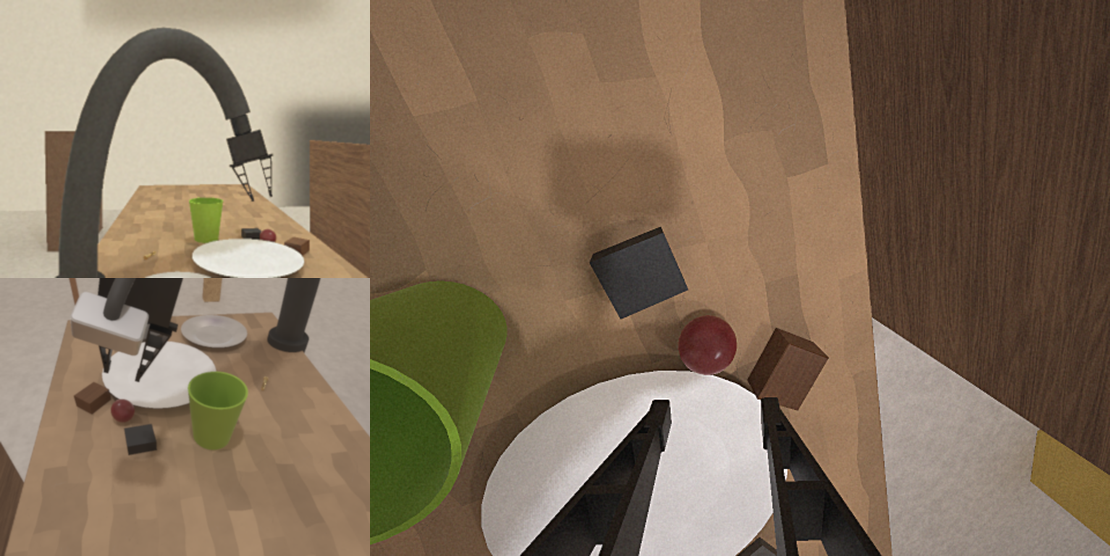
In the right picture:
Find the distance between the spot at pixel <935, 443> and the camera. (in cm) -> 181.7 cm
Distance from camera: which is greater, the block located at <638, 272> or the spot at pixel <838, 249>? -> the spot at pixel <838, 249>
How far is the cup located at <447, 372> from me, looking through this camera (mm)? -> 130 mm
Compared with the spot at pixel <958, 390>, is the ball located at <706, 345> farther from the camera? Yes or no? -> no
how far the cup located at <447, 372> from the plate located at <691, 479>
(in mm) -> 205 mm
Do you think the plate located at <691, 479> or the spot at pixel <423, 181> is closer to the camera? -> the spot at pixel <423, 181>
